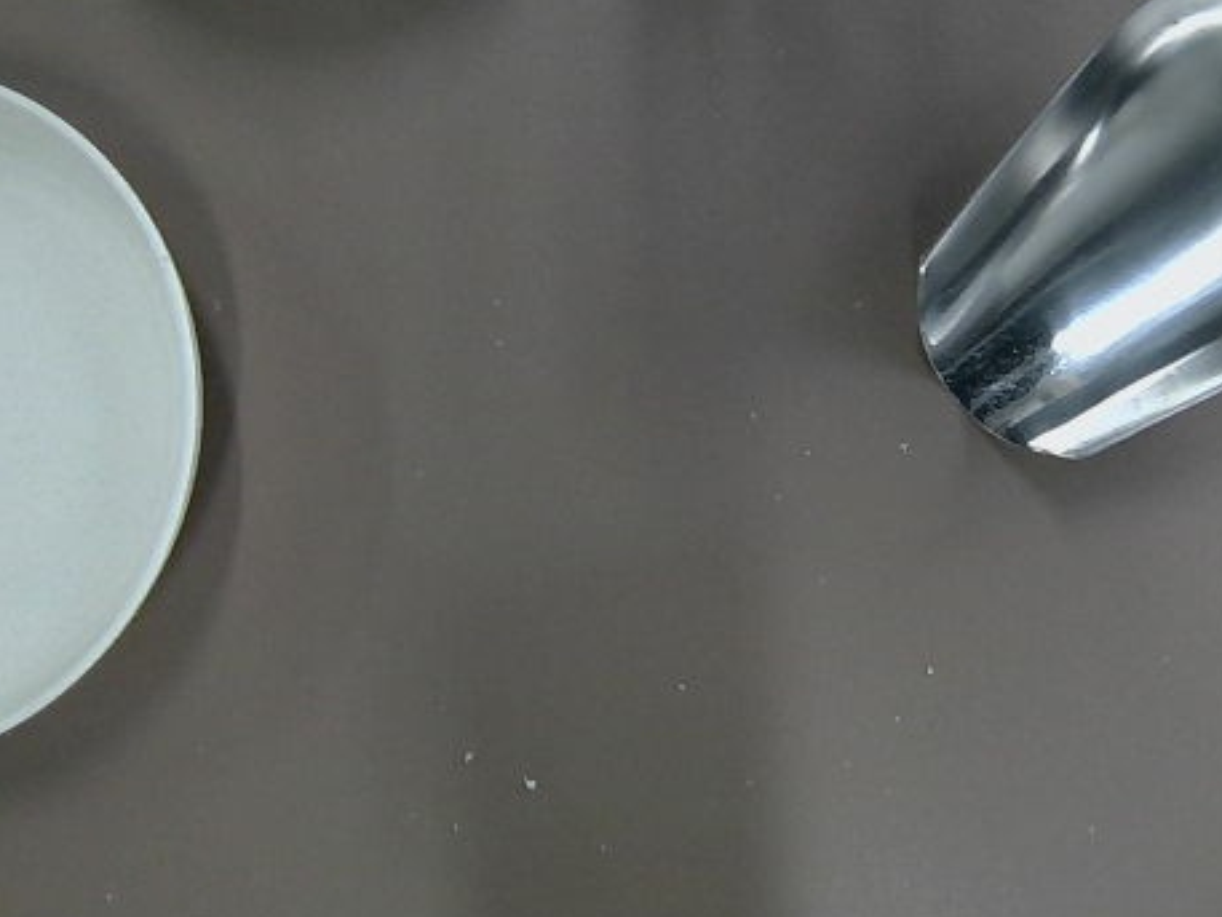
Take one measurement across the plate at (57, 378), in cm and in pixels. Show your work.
Physical size ≈ 16.3 cm
Edge pixels: (56, 118), (56, 696)
Size in the image = 696 − 118 = 578 px
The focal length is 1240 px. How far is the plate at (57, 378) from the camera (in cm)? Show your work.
Distance = focal length × physical size / size in the image = 1240 × 16.3 / 578 = 35.0 cm
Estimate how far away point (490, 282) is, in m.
0.362
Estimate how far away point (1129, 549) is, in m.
0.343
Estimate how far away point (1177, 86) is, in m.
0.318
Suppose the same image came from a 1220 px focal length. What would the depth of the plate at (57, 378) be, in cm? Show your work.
Distance = focal length × physical size / size in the image = 1220 × 16.3 / 578 = 34.4 cm
